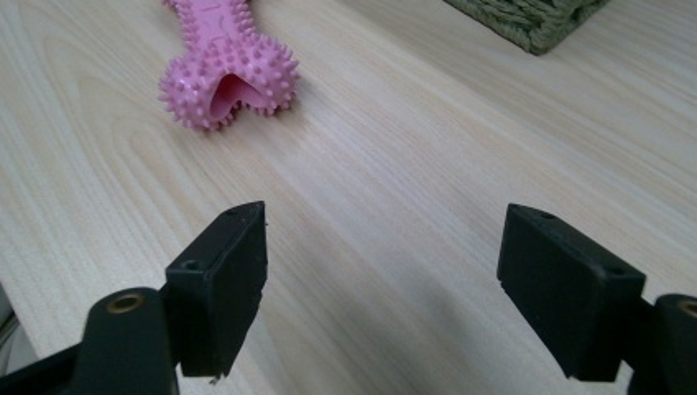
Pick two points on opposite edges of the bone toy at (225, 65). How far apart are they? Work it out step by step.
Actual span ≈ 5.2 cm
Edges: (170, 65), (296, 65)
Apparent span = 296 - 170 = 126 px
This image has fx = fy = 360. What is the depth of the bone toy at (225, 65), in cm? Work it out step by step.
Depth = focal length × actual span / apparent span = 360 × 5.2 / 126 = 14.9 cm
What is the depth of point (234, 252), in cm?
7.3
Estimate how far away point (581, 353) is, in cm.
6.7
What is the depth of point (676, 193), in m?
0.141
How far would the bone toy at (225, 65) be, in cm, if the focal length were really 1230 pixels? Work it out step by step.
Depth = focal length × actual span / apparent span = 1230 × 5.2 / 126 = 50.8 cm
